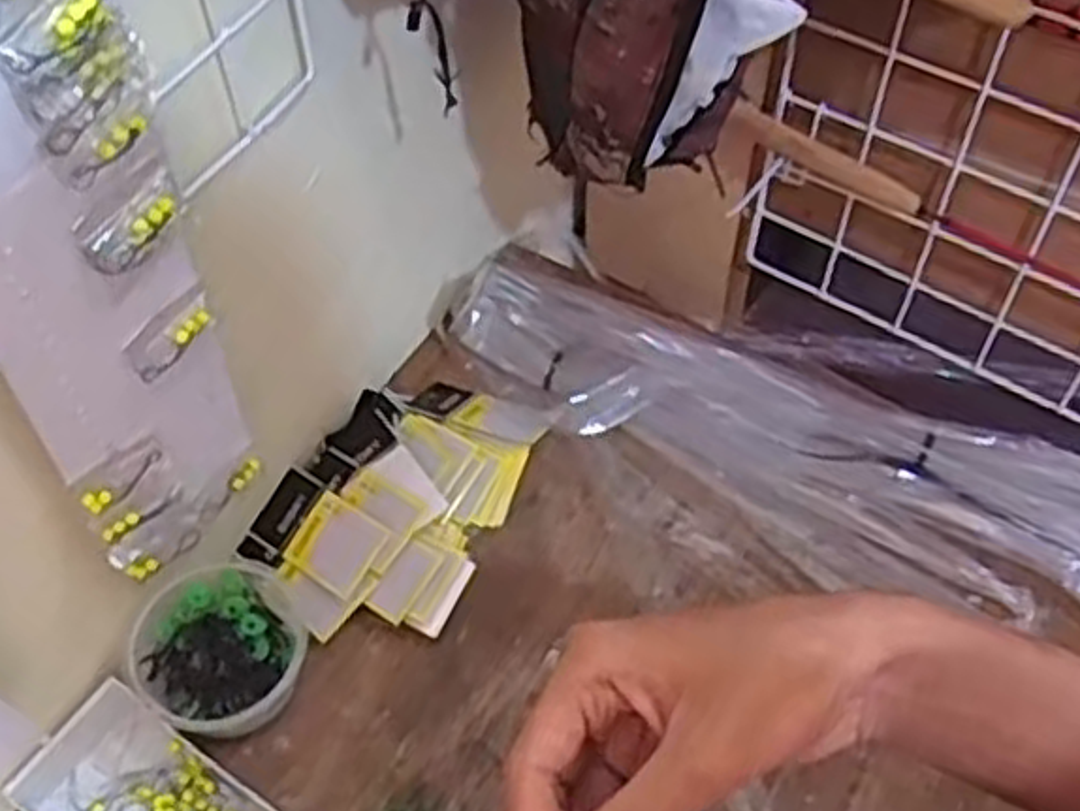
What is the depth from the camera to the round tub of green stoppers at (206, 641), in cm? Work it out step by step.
Edge pixels: (127, 651), (307, 651)
Physical size across the line of sight ≈ 10.4 cm
Size in pixels = 307 − 127 = 180 px
Focal length ≈ 1210 px
Distance from the camera = focal length × physical size / size in pixels = 1210 × 10.4 / 180 = 69.9 cm
